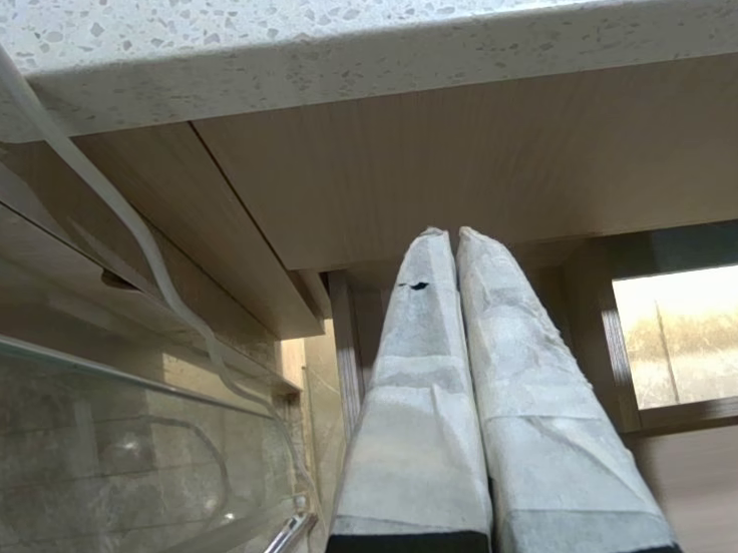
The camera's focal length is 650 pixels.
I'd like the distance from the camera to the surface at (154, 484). approximately 0.455 metres
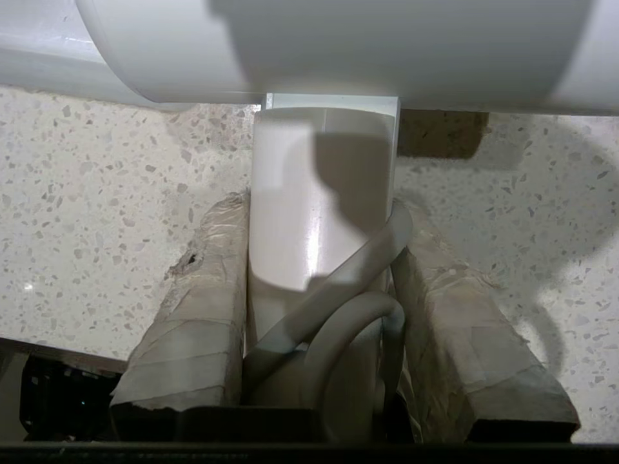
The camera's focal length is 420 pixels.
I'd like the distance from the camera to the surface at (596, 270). approximately 0.192 metres
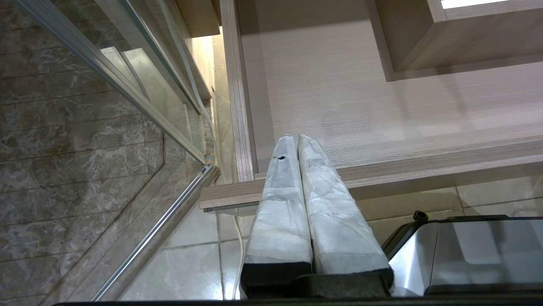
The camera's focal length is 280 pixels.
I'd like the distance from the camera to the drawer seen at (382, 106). approximately 0.451 metres
